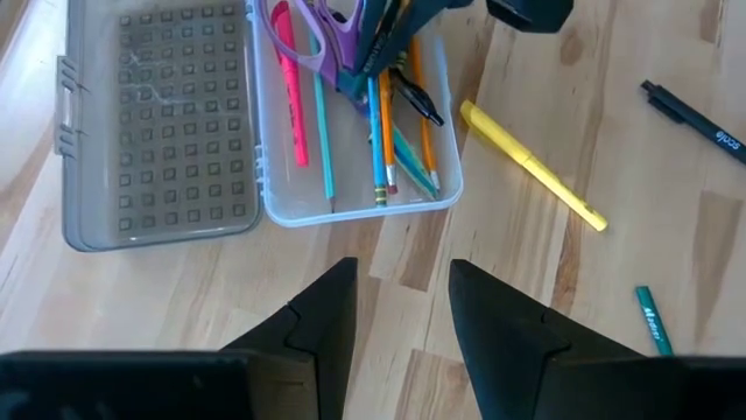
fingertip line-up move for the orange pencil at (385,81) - 0 cm left; 5 cm up
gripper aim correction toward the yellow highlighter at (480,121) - 7 cm right; 2 cm up
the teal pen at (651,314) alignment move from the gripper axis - 18 cm right; 10 cm down
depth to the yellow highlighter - 28 cm
